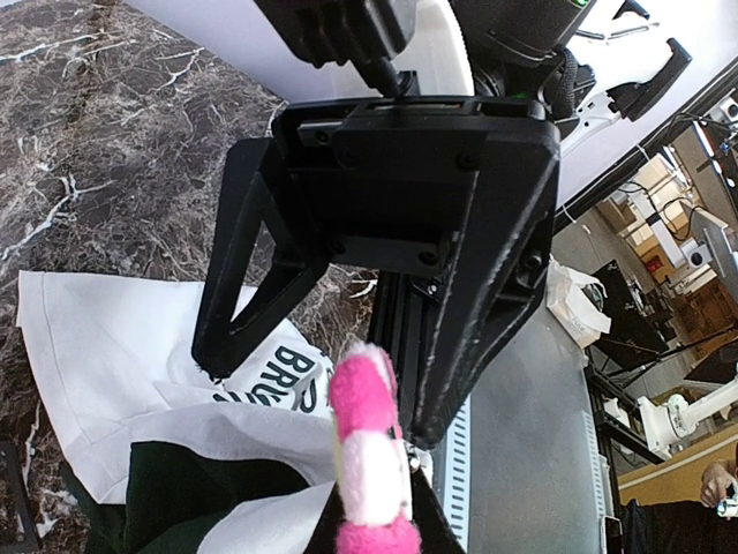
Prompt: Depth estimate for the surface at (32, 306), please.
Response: 0.215 meters

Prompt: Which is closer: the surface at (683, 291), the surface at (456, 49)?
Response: the surface at (456, 49)

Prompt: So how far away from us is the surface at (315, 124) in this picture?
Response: 0.143 meters

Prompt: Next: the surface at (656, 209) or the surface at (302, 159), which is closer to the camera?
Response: the surface at (302, 159)

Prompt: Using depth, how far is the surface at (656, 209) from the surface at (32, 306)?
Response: 0.907 meters

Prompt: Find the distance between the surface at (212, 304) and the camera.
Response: 0.110 meters

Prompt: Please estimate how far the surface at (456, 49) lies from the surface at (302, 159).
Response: 0.072 meters

